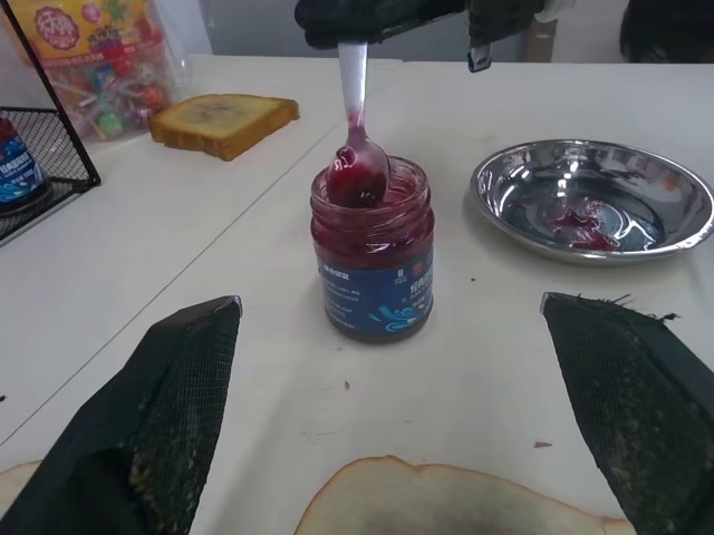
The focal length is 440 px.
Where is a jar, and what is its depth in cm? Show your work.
Location: (375, 251)
Edge pixels: (318, 258), (432, 243)
Apparent span = √((432 - 318)² + (258 - 243)²) = 115 px
Physical span ≈ 5.1 cm
Distance = focal length · physical span / apparent span = 440 · 5.1 / 115 = 19.5 cm
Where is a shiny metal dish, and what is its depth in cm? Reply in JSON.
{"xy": [581, 201], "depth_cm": 29.5}
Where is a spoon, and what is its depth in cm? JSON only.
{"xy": [358, 172], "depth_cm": 18.3}
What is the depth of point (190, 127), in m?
0.45
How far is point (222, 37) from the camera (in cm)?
81.8
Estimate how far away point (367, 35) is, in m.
0.17
